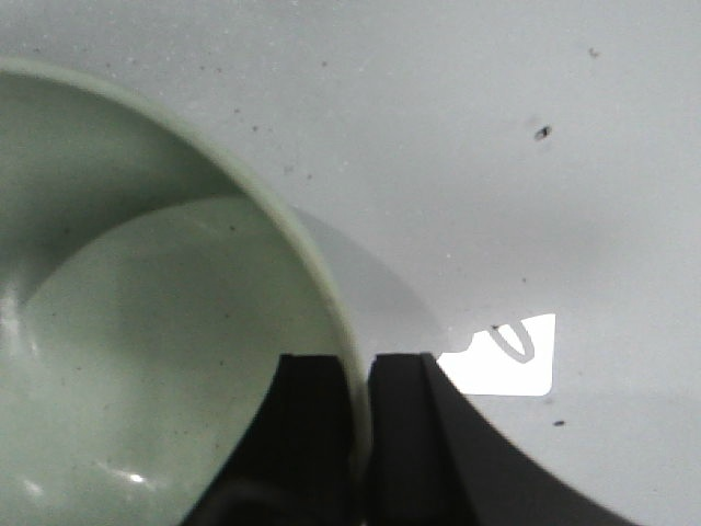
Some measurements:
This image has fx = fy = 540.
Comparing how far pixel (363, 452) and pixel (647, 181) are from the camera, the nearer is pixel (363, 452).
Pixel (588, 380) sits 0.16 meters from the camera.
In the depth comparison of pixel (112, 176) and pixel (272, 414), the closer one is pixel (272, 414).
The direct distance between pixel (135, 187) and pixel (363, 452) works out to 0.09 meters.
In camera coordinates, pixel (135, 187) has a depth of 0.15 meters.
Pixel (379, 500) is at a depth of 0.08 meters.
